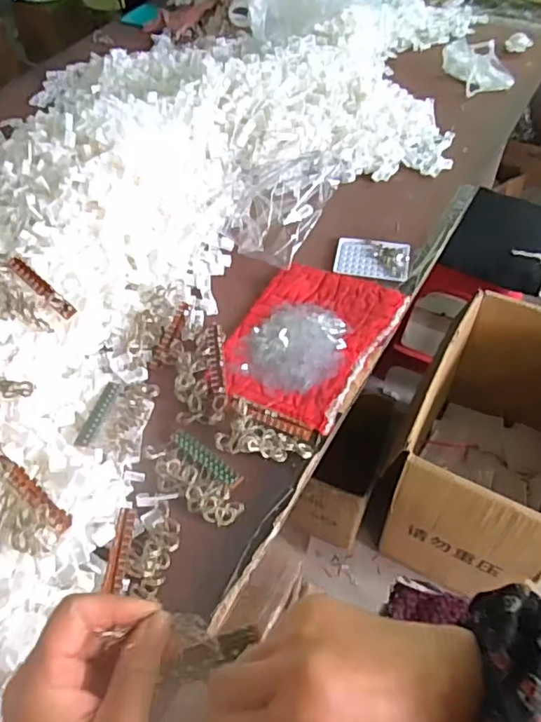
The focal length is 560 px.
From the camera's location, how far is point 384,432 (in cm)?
128.9

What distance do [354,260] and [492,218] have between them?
0.515m

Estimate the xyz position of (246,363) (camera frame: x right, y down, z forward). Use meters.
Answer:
(-0.038, 0.004, 0.865)

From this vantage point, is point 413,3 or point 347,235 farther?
point 413,3

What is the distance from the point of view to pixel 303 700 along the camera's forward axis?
0.797 feet

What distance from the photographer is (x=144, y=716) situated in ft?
0.881

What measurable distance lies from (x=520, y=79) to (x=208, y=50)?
807 millimetres

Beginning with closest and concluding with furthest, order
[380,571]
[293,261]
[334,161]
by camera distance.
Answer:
1. [293,261]
2. [334,161]
3. [380,571]

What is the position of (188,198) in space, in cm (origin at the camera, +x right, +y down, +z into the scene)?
(-15.1, -29.7, 101.8)

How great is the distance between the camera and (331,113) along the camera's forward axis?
1.213 meters

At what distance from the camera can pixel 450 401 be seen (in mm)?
1589

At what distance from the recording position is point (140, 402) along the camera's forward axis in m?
0.807

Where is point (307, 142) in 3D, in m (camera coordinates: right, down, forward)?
(0.078, -0.461, 1.174)

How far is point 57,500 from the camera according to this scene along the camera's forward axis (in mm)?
665

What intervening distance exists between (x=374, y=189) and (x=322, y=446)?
615 mm

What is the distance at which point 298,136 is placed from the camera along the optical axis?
3.845 ft

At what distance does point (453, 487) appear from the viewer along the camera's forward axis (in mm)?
1005

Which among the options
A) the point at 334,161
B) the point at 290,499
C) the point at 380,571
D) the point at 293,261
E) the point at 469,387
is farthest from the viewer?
the point at 469,387

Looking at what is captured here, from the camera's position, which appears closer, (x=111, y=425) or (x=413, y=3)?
(x=111, y=425)

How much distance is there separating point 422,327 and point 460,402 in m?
0.324

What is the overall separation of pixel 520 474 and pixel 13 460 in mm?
1164

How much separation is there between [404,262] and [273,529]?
0.542 m

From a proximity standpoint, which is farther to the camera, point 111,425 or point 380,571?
point 380,571
